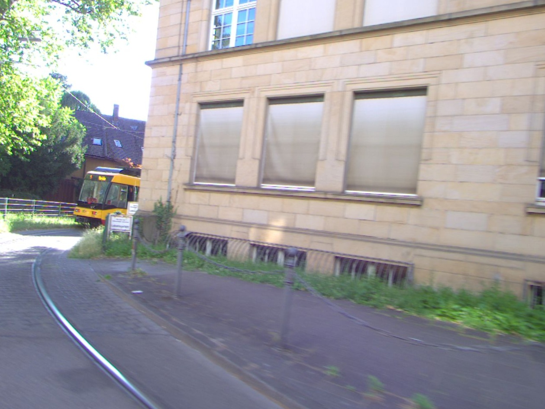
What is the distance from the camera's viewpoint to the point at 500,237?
368 inches

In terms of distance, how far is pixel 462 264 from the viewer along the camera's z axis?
9.59 metres

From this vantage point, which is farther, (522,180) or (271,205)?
(271,205)

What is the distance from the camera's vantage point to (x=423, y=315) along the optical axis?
6.96 m

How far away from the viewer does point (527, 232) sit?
9.15 meters

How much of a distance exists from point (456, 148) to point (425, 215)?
5.05 feet

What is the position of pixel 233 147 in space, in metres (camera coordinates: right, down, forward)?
(-1.22, -1.67, 13.12)

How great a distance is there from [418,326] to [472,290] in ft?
10.6

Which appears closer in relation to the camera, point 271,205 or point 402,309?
point 402,309

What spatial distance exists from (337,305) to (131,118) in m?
37.5

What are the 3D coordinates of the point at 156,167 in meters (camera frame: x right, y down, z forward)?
(-3.94, -1.20, 14.27)

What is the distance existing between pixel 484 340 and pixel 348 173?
19.7ft

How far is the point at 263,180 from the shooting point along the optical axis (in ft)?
41.0

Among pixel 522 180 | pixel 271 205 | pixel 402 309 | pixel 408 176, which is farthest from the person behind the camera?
pixel 271 205

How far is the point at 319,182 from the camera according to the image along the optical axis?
37.4 feet

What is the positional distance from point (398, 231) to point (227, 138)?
5875 mm

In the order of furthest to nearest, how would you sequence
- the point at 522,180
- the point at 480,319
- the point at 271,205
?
the point at 271,205 > the point at 522,180 > the point at 480,319

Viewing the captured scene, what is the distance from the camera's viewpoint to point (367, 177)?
11.0 m

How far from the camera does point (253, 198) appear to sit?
12353mm

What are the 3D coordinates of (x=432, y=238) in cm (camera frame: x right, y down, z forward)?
(359, 75, 998)

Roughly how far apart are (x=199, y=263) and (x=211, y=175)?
420 centimetres

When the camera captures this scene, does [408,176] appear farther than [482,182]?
Yes

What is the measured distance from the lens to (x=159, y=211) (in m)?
14.0
